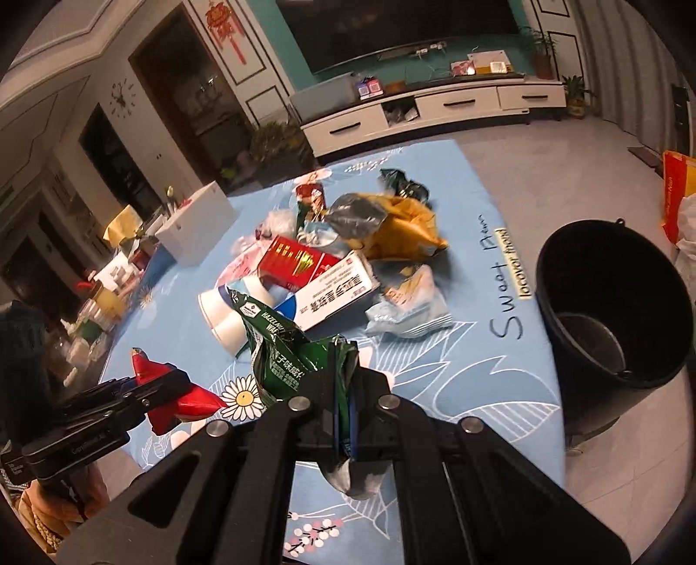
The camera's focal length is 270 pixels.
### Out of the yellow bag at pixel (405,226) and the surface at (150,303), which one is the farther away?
The surface at (150,303)

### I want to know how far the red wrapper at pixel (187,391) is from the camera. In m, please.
About 0.154 m

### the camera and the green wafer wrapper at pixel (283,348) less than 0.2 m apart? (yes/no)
Yes

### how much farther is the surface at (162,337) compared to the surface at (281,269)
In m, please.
About 0.109 m

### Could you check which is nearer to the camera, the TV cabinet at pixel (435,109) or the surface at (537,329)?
The surface at (537,329)

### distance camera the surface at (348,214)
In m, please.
About 0.254 m

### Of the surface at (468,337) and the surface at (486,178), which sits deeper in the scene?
The surface at (486,178)

